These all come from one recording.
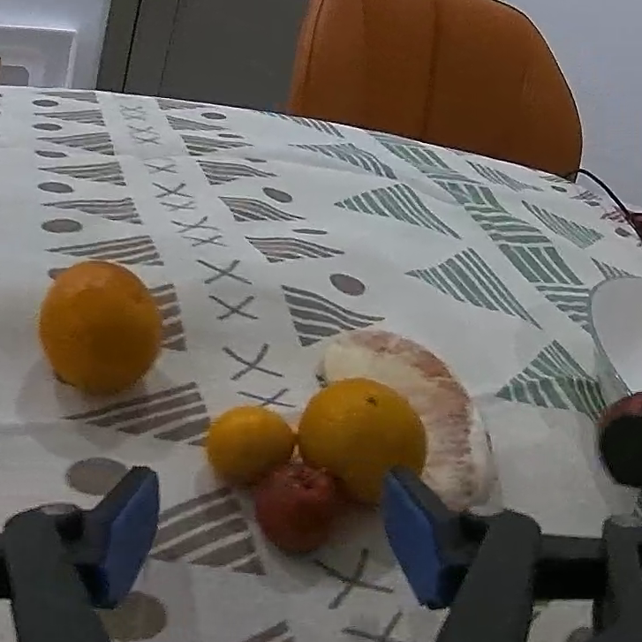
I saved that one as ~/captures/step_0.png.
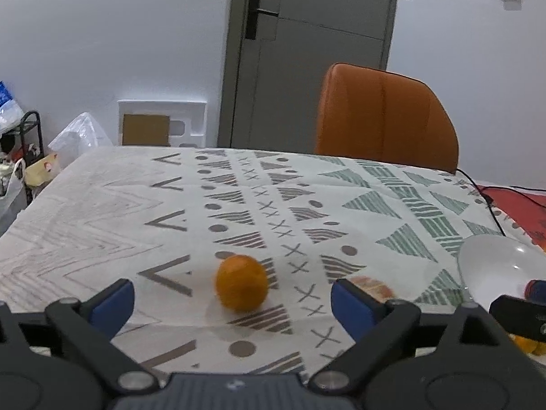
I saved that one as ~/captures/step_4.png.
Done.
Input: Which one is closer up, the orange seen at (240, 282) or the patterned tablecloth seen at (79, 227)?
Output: The orange.
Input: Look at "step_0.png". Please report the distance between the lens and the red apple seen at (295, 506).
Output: 17.0 centimeters.
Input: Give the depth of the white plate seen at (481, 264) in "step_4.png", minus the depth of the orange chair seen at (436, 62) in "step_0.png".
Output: -53.6 centimeters.
